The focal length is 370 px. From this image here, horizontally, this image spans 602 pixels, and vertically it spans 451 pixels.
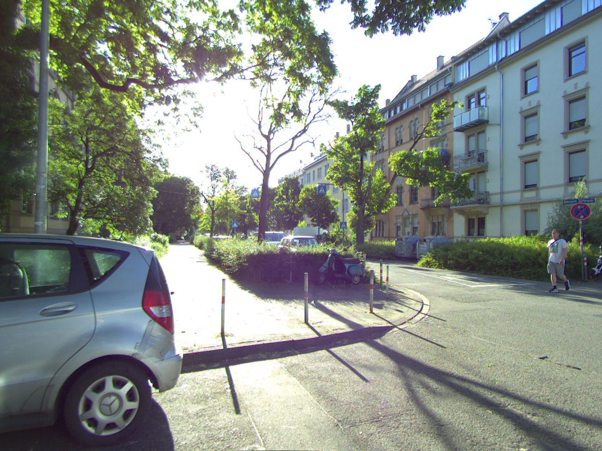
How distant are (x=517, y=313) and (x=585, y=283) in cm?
794

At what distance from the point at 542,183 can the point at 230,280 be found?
24.5 m

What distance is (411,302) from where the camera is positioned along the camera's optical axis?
9068 millimetres

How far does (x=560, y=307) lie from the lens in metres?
8.26

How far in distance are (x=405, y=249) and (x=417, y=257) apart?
50.6 inches

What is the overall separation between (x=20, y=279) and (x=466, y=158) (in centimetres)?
3479

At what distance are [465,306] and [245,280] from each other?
6.12m

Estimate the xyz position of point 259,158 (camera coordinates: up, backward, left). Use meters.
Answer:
(2.87, -16.44, 1.87)

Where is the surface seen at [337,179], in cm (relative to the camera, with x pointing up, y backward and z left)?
(351, -2945, -285)

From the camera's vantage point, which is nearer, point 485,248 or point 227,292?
point 227,292

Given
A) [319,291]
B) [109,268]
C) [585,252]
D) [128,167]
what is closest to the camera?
[109,268]

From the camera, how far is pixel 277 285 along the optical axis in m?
10.8

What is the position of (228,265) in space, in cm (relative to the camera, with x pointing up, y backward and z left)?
(-142, -1350, 268)

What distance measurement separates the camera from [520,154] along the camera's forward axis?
91.9 ft

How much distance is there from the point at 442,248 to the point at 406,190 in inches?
880

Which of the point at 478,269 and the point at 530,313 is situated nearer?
the point at 530,313

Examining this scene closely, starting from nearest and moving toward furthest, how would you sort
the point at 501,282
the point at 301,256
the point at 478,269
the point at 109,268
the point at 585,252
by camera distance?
the point at 109,268 < the point at 301,256 < the point at 501,282 < the point at 585,252 < the point at 478,269

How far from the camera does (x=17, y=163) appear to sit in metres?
8.00

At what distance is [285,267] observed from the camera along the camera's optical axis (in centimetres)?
1145

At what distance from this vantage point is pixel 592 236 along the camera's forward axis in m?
16.6

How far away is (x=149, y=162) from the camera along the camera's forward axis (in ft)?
63.5

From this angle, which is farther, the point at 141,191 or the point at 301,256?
the point at 141,191

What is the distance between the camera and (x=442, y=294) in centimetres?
1041
